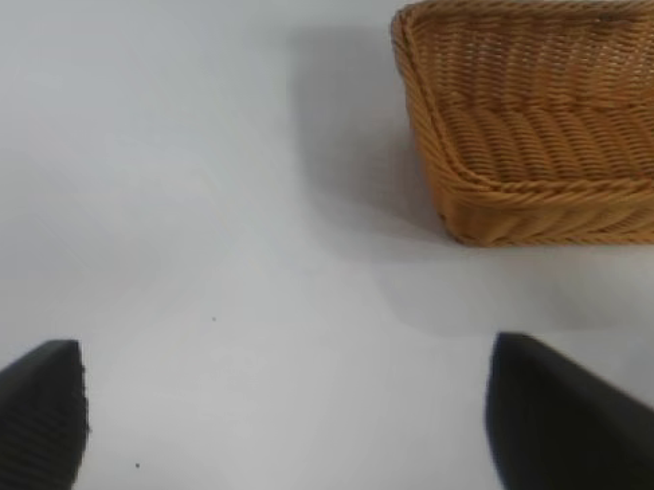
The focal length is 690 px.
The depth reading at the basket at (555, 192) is 0.359 m.
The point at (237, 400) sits 0.325 m from the camera.
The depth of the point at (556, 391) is 0.100 m.
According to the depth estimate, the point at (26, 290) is 0.355 m from the camera.
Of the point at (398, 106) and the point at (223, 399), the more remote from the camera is the point at (398, 106).
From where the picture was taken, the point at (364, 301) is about 0.374 m away.
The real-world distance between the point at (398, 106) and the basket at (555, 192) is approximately 0.173 m.
